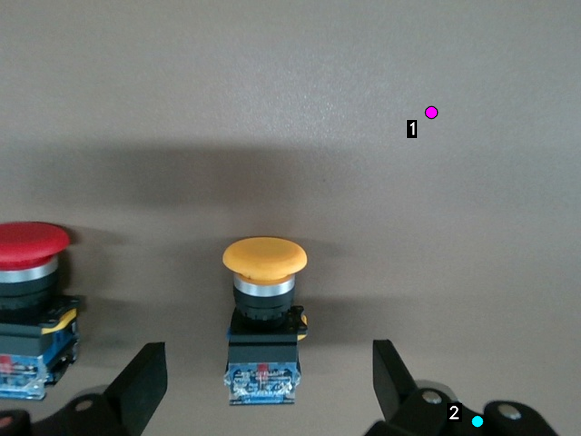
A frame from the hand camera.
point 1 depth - 17.1 centimeters
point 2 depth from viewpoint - 9.9 centimeters
